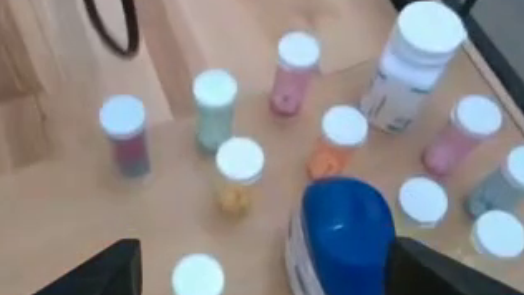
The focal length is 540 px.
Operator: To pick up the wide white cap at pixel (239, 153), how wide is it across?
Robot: I'd say 1.0 inches.
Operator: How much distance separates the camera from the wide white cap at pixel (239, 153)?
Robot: Estimated at 11.9 inches.
